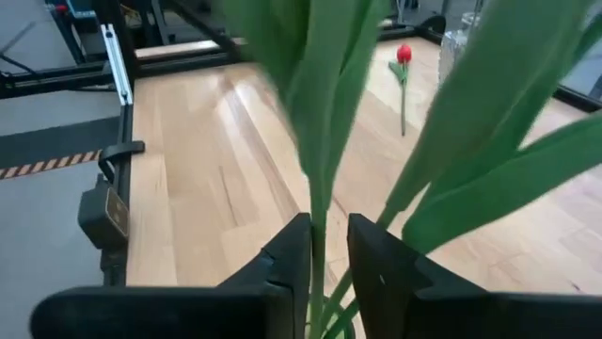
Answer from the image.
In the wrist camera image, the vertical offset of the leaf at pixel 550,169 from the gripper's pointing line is 3 cm up.
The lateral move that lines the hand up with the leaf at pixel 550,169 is 6 cm to the right.
